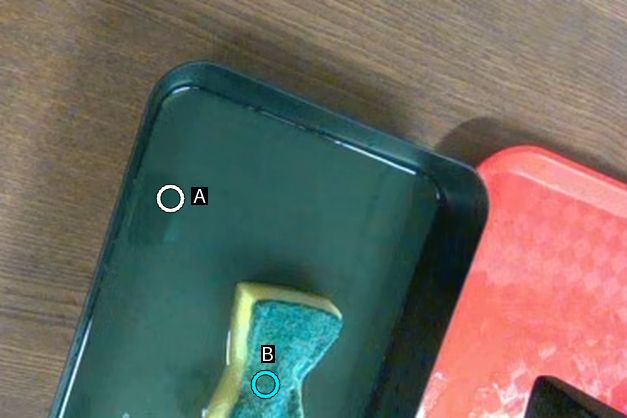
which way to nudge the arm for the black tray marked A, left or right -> Left.
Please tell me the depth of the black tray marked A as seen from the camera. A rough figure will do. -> Approx. 0.29 m.
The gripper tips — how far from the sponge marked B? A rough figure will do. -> Approx. 0.20 m.
